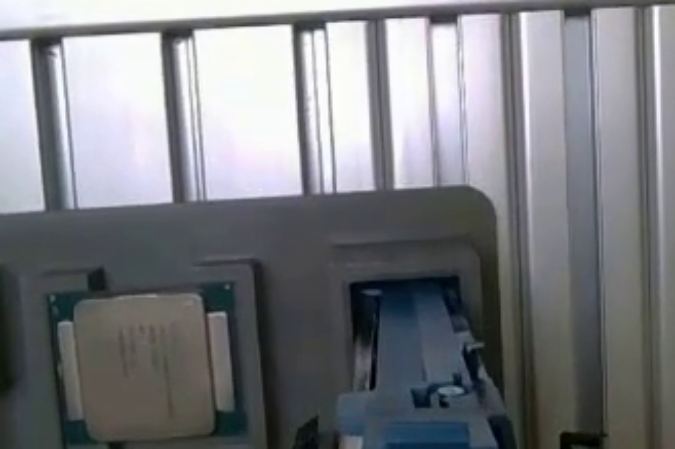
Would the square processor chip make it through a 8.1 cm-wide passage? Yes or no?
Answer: yes
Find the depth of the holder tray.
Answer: 23.8 cm
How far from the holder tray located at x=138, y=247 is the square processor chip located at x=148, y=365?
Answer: 3.5 cm
